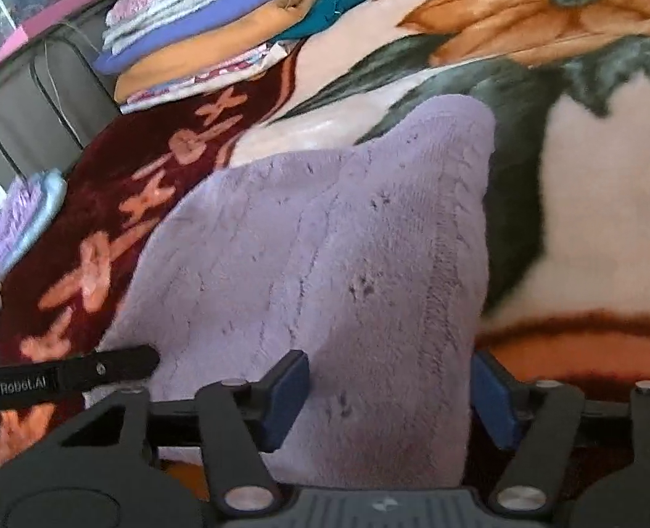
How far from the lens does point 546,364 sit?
200mm

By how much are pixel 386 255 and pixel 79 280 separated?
1.512 ft

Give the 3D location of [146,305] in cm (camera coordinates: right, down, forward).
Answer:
(-11.1, 2.5, 27.1)

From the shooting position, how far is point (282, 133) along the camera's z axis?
0.516 meters

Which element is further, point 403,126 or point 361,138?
point 361,138

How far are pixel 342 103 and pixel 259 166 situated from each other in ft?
0.658

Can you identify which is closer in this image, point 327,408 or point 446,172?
point 327,408

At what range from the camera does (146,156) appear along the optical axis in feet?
2.294

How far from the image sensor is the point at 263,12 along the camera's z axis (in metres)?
0.691

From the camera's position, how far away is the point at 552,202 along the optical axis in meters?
0.252

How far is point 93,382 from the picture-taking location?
0.704ft

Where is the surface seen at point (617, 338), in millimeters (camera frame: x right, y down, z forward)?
(139, 37, 187)

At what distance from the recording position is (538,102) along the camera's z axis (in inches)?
12.47

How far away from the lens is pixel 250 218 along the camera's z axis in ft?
0.979

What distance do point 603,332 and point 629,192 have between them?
9.3 centimetres

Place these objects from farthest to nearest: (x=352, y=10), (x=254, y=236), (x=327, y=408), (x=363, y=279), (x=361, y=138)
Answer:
(x=352, y=10) > (x=361, y=138) > (x=254, y=236) > (x=363, y=279) > (x=327, y=408)

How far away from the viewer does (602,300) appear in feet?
0.661

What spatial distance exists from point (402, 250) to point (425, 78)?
0.339 m

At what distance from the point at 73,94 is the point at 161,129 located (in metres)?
0.315

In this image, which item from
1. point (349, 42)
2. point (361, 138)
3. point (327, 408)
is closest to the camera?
point (327, 408)

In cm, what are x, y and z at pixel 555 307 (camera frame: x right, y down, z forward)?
(11.7, 2.3, 21.3)

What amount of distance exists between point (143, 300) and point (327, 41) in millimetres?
587

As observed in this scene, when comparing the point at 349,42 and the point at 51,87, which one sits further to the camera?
the point at 51,87
